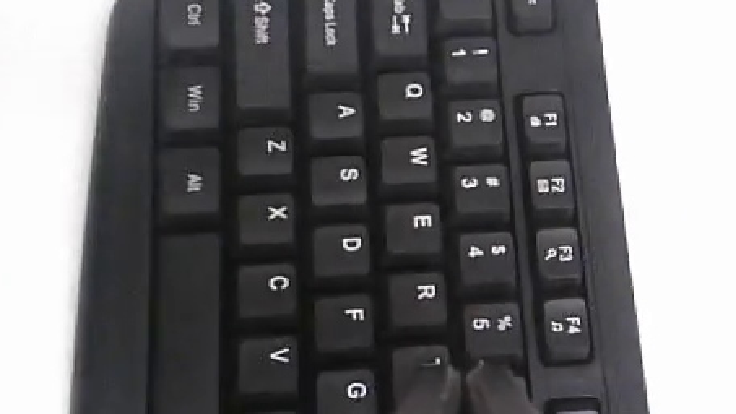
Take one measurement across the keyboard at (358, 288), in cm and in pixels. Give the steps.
Actual span ~ 14.2 cm
Endpoints: (79, 324), (627, 254)
Span in the image = sqrt((627 - 79)**2 + (324 - 254)**2) = 552 px
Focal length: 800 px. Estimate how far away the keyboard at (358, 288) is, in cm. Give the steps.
Depth = focal length * actual span / span in the image = 800 * 14.2 / 552 = 20.6 cm
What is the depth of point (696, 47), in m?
0.24
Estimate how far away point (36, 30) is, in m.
0.24
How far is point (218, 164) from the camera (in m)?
0.21
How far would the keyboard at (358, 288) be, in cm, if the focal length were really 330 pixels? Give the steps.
Depth = focal length * actual span / span in the image = 330 * 14.2 / 552 = 8.5 cm
